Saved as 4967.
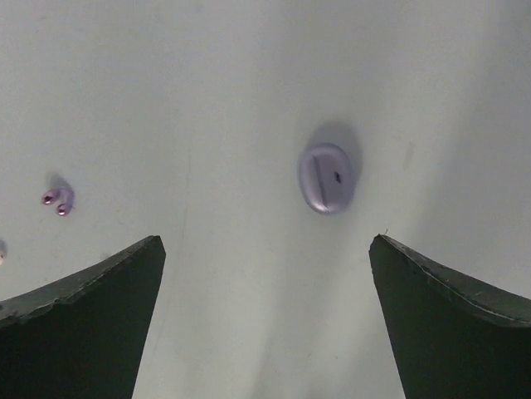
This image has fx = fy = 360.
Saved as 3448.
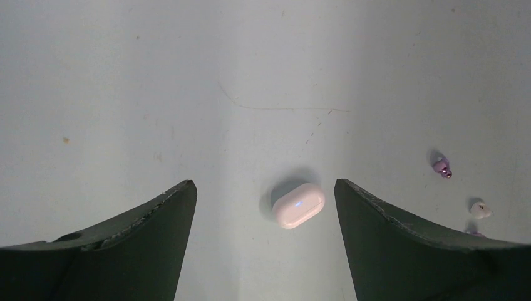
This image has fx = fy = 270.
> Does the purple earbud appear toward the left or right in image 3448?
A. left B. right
B.
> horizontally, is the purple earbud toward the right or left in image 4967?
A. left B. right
A.
